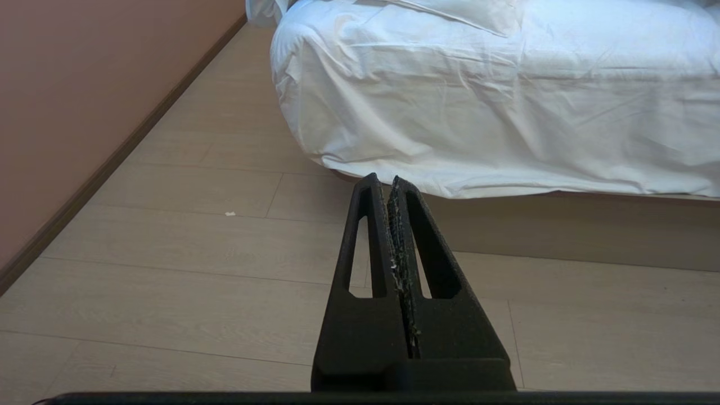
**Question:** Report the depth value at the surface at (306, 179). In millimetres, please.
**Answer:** 1133 mm

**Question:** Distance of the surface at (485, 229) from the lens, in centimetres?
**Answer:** 86.7 cm

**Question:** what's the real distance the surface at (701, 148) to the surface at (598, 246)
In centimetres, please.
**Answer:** 35.4 cm

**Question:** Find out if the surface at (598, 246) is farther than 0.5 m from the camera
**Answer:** Yes

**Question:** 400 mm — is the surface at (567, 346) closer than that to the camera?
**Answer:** No

